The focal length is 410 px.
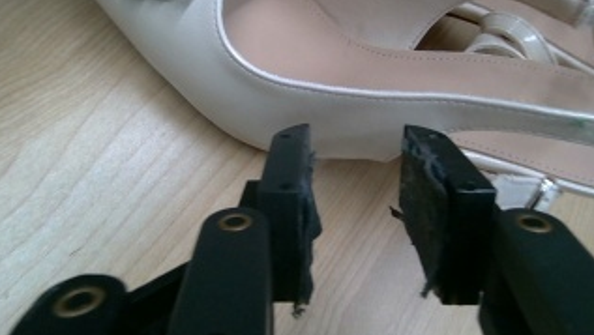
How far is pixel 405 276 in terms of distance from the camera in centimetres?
16.8

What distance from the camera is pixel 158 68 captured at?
0.145 m

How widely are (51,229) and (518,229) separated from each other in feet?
0.426

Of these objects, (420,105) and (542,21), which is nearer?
(420,105)

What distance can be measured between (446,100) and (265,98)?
5.1 cm

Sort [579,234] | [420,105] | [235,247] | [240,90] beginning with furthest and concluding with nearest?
[579,234]
[240,90]
[420,105]
[235,247]

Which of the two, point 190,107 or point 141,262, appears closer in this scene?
point 141,262

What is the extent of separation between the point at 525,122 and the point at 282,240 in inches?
2.53

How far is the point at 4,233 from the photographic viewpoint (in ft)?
0.412

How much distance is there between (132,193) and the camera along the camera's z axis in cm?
14.1

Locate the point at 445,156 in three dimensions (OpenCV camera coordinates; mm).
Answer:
(31, -2, 84)

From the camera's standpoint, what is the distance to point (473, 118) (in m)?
0.098

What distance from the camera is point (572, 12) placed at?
0.328 feet

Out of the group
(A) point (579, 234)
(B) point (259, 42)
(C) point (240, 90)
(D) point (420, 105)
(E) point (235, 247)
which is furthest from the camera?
(A) point (579, 234)

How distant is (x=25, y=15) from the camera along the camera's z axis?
0.476 ft

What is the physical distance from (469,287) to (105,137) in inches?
4.85

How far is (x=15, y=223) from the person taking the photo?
5.01 inches

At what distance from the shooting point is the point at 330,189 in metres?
0.168

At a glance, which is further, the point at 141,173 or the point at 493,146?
the point at 141,173

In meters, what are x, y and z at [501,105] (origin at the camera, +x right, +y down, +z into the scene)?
(0.048, -0.015, 0.093)

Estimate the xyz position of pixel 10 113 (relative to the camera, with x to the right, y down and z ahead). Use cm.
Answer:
(-9.3, -1.8, 13.5)

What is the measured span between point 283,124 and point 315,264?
0.195 feet

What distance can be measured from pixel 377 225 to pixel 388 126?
0.070 metres
